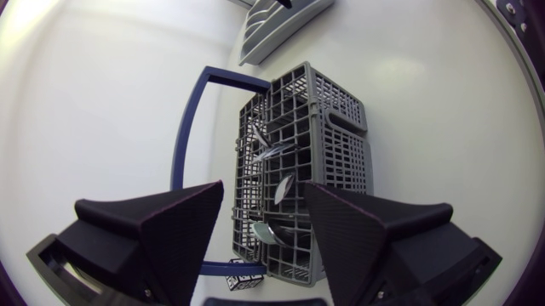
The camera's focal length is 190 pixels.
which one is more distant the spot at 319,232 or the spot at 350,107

spot at 350,107

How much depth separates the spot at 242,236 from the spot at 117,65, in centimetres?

38.1

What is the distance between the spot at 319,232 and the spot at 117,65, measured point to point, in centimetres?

90.5

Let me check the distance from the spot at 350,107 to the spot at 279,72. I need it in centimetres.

27.6

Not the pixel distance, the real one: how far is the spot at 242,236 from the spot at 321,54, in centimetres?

34.4

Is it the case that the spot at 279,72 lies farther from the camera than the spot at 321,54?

yes

